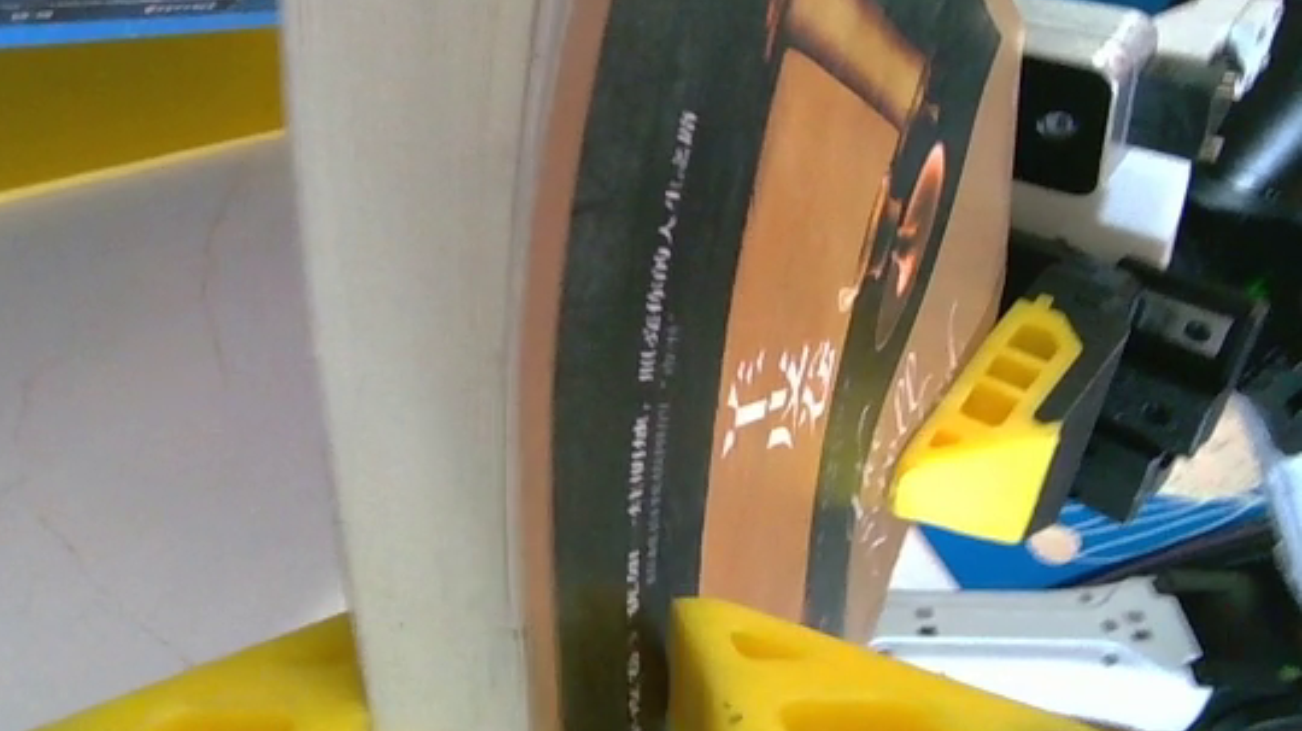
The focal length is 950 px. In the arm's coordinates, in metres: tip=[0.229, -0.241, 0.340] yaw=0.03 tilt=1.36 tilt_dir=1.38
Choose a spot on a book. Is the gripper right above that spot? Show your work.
Book: at (652, 27)
Spot straight below the gripper: below the image
Offset right in the image ≈ -0.029 m
Offset up in the image ≈ 0.030 m
Image right, in the arm's axes = (cos(yaw), sin(yaw)) = (cos(0.03), sin(0.03)) = (1.000, 0.030)
Image up, in the arm's axes = (-sin(yaw), cos(yaw)) = (-0.030, 1.000)
Move = offset right * image right + offset up * image up = -0.029 * (1.000, 0.030) + 0.030 * (-0.030, 1.000) = (-0.030, 0.029) m
Target = tip + move = (0.229, -0.241) + (-0.030, 0.029) = (0.199, -0.212) m
Distance to move = sqrt((-0.030)^2 + 0.029^2) = 0.042 m
Lined up (within 0.02 m)? 0.042 >= 0.02, so no
